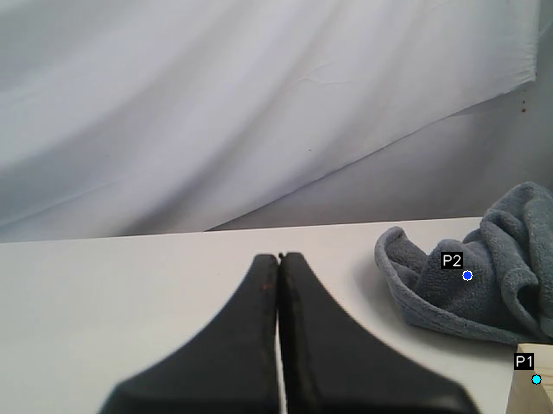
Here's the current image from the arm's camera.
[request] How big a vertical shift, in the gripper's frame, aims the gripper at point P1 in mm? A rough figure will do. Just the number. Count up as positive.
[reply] -73
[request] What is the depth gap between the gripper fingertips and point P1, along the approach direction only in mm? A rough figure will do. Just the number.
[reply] 46
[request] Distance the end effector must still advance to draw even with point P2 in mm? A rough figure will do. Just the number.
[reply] 187
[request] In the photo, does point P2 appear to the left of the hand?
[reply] no
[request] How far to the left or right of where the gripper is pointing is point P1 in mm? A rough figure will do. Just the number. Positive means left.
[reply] -113
